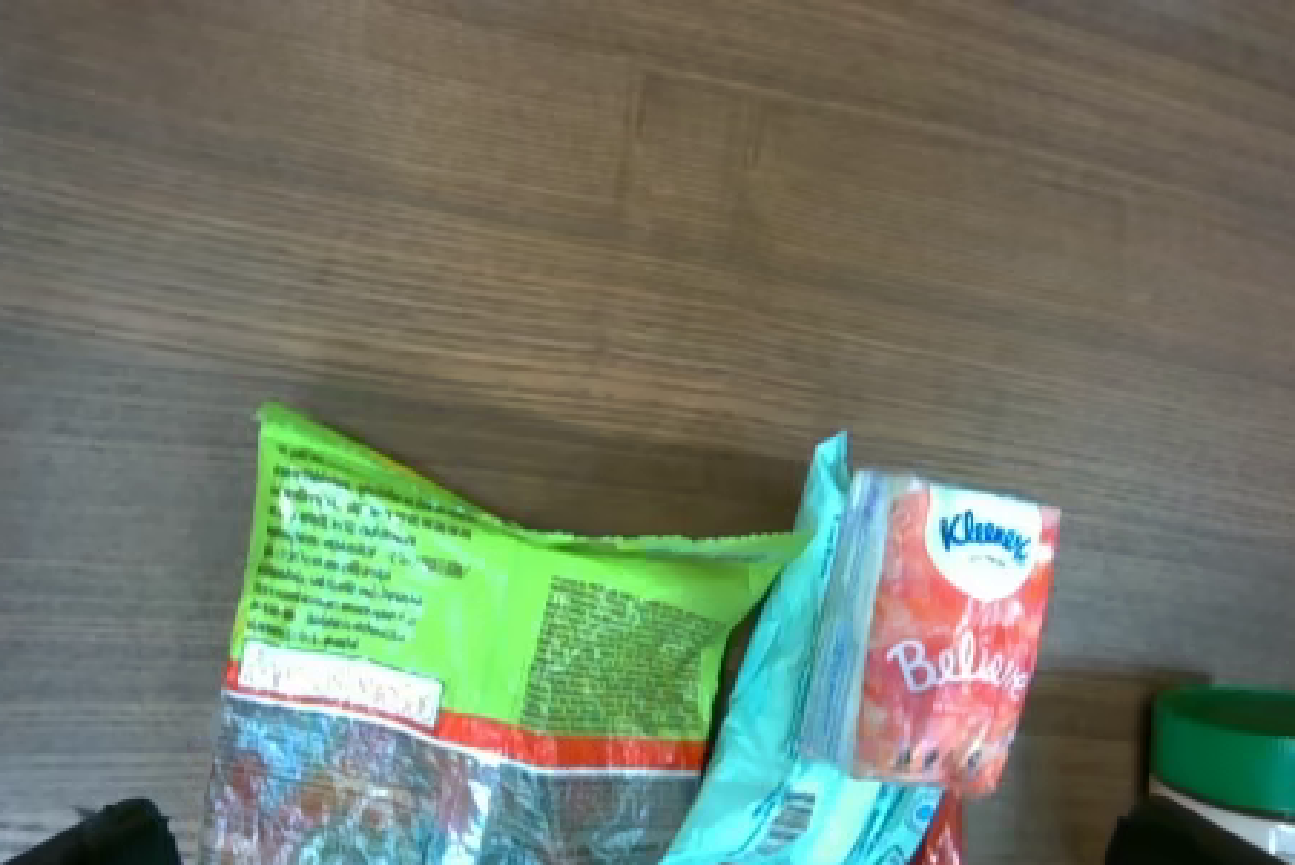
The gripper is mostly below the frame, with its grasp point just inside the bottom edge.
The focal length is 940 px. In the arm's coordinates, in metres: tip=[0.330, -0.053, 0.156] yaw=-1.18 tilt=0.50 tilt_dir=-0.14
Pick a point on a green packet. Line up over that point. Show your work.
Green packet: pixel (478, 659)
Spot straight below the gripper: (493, 638)
Gap right in the picture ≈ -0.004 m
Gap up in the picture ≈ -0.006 m
Picture right, in the arm's axes = (cos(yaw), sin(yaw)) = (cos(-1.18), sin(-1.18)) = (0.381, -0.925)
Picture up, in the arm's axes = (-sin(yaw), cos(yaw)) = (0.925, 0.381)
Move = gap right * picture right + gap up * picture up = -0.004 * (0.381, -0.925) + (-0.006) * (0.925, 0.381) = (-0.007, 0.001) m
Goal = tip + move = (0.330, -0.053) + (-0.007, 0.001) = (0.323, -0.052) m
Distance to move = sqrt((-0.007)^2 + 0.001^2) = 0.007 m
Lined up to begin with (within 0.02 m)? 0.007 < 0.02, so yes
